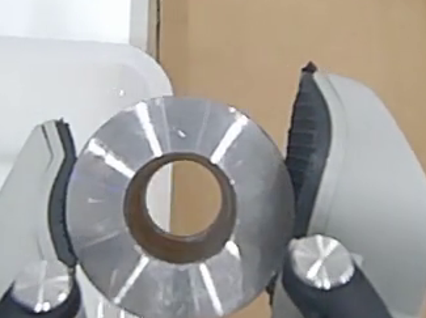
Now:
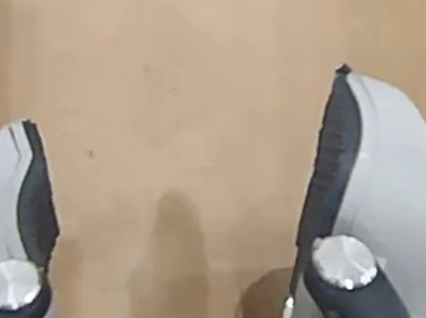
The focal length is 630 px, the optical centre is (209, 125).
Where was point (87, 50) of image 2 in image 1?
[244, 87]
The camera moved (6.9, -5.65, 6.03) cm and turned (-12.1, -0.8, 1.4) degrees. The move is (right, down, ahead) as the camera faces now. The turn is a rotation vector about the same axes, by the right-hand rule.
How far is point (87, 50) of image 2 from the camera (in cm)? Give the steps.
In image 1: (244, 87)
Lens distortion: small
Without the rotation = (244, 87) rotated by (12.1, 0.8, -1.4) degrees = (252, -51)
Parallax in x = 252 - 87 = 165 px
Pixels from centre = 252 - 209 = 43 px
Depth = (focal length × move right - pixels from centre × move ahead) / parallax = (630 × 6.9 - 43 × 6.03) / 165 = (4347 - 259.29) / 165 = 4087.71 / 165 = 24.8 cm
